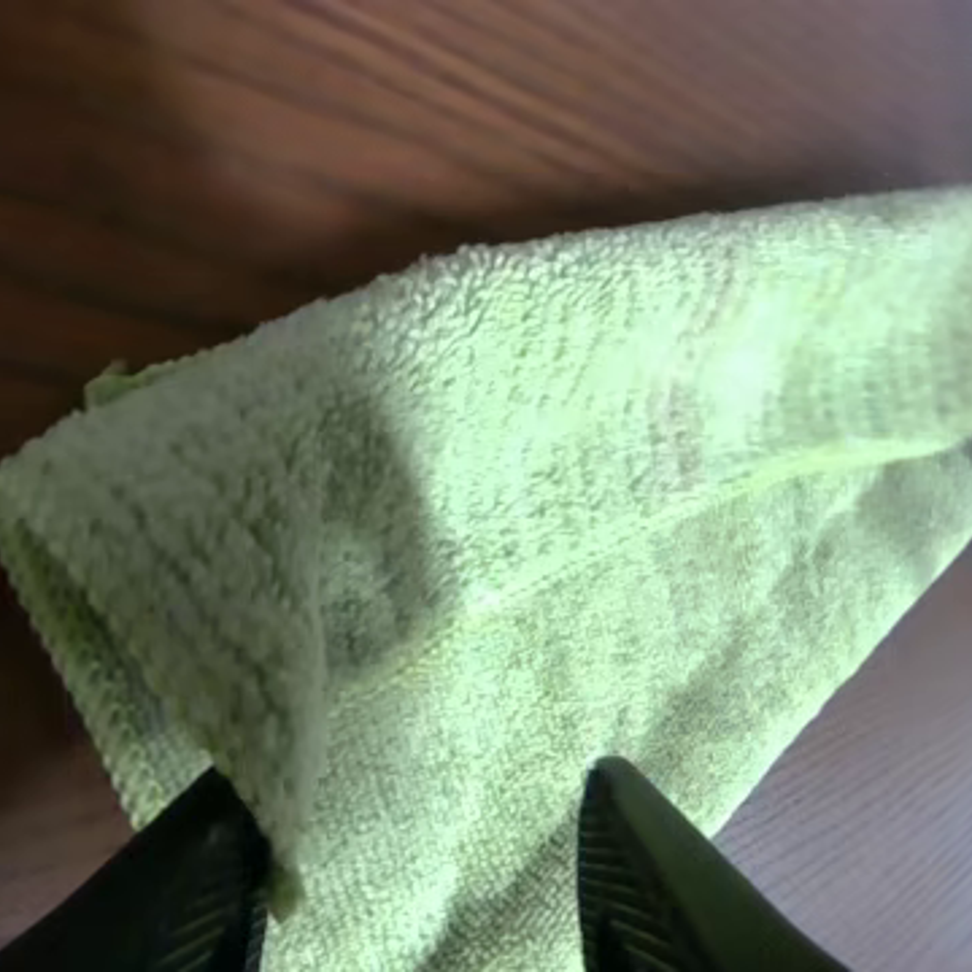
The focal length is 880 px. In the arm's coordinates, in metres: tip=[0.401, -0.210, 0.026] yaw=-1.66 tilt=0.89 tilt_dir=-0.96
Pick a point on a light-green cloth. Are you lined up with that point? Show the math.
Light-green cloth: at (506, 527)
Where the gripper would land if lowered straight down: (235, 744)
Gap right in the image ≈ 0.040 m
Gap up in the image ≈ 0.030 m
Image right, in the arm's axes = (cos(yaw), sin(yaw)) = (cos(-1.66), sin(-1.66)) = (-0.089, -0.996)
Image up, in the arm's axes = (-sin(yaw), cos(yaw)) = (0.996, -0.089)
Move = gap right × image right + gap up × image up = 0.040 × (-0.089, -0.996) + 0.030 × (0.996, -0.089) = (0.026, -0.043) m
Target = tip + move = (0.401, -0.210) + (0.026, -0.043) = (0.427, -0.253) m
Distance to move = √(0.026² + (-0.043)²) = 0.050 m
Lined up (within 0.02 m)? 0.050 ≥ 0.02, so no
